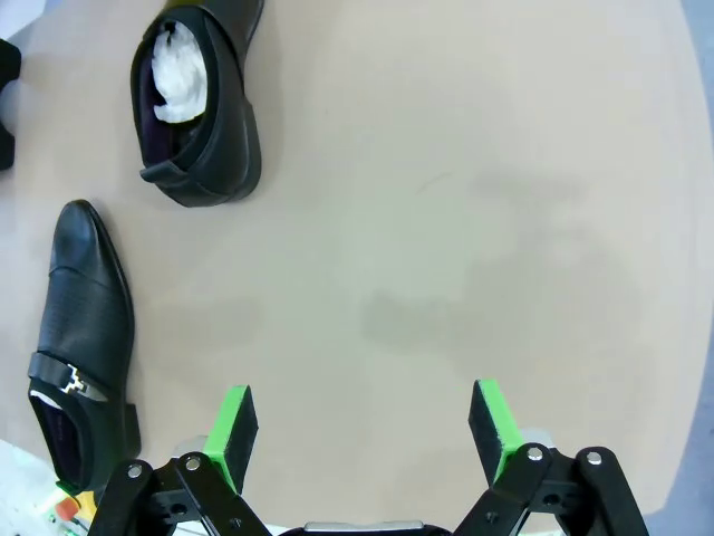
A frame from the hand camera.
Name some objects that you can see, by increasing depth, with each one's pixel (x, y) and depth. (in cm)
- black leather shoe: [214, 159]; 23.0 cm
- white crumpled paper: [180, 74]; 23.8 cm
- black leather shoe: [78, 370]; 28.2 cm

